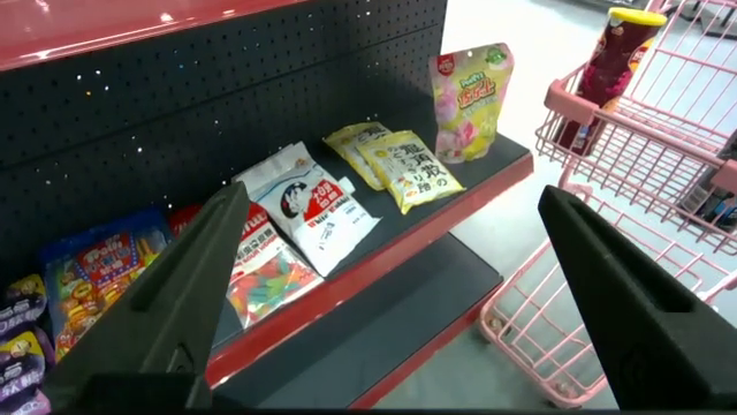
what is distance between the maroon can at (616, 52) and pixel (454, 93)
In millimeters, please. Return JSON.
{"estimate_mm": 226}

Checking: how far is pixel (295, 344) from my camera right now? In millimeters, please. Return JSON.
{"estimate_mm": 831}

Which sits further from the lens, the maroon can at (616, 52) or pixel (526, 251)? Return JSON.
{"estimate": "pixel (526, 251)"}

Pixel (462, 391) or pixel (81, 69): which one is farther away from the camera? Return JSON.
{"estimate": "pixel (462, 391)"}

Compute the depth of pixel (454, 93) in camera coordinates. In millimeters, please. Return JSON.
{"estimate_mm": 616}

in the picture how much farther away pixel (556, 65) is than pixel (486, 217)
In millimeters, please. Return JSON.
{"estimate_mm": 998}

